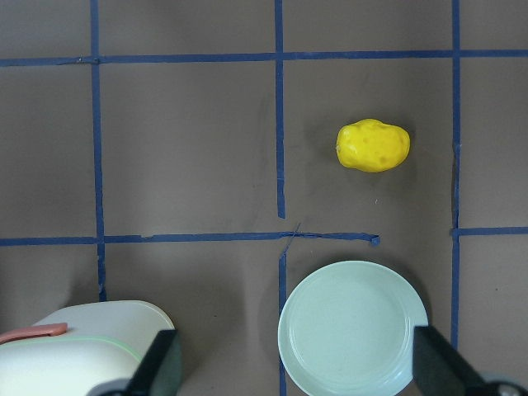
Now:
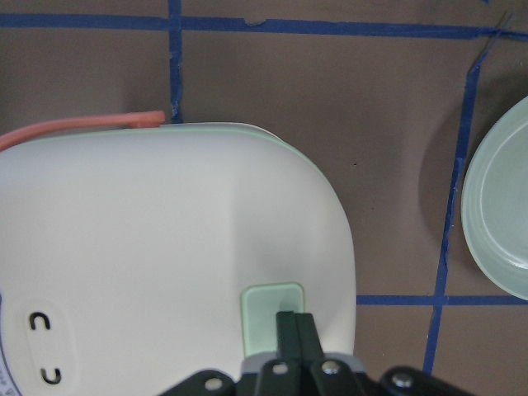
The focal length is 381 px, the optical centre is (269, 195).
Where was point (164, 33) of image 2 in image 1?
[94, 245]
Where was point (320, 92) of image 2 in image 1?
[189, 274]
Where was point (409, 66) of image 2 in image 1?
[242, 256]
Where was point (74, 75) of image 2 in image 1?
[41, 271]
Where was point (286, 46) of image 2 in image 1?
[166, 249]
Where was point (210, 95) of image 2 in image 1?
[122, 279]
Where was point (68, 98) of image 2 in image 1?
[38, 284]
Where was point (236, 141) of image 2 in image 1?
[96, 342]
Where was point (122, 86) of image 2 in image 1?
[69, 276]
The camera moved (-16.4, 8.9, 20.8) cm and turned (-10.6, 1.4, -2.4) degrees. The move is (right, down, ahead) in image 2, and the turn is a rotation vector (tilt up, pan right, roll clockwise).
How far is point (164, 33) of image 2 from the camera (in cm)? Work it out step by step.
In image 1: (94, 245)
Lens distortion: small
Corrected for the turn = (94, 245) rotated by (10.6, -1.4, 2.4) degrees = (83, 167)
Parallax in y = 167 - 33 = 134 px
Pixels from centre = 167 - 195 = -28 px
Depth = (focal length * move down - pixels from centre * move ahead) / parallax = (381 * 8.9 - (-28) * 20.8) / 134 = (3390.9 - (-582.4)) / 134 = 3973.3 / 134 = 29.7 cm
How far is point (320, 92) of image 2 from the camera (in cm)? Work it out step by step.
In image 1: (189, 274)
Lens distortion: small
Corrected for the turn = (189, 274) rotated by (10.6, -1.4, 2.4) degrees = (179, 199)
Parallax in x = 179 - 320 = -141 px
Pixels from centre = 179 - 269 = -90 px
Depth = (focal length * move right - pixels from centre * move ahead) / parallax = (381 * (-16.4) - (-90) * 20.8) / (-141) = (-6248.4 - (-1872)) / (-141) = -4376.4 / (-141) = 31.0 cm
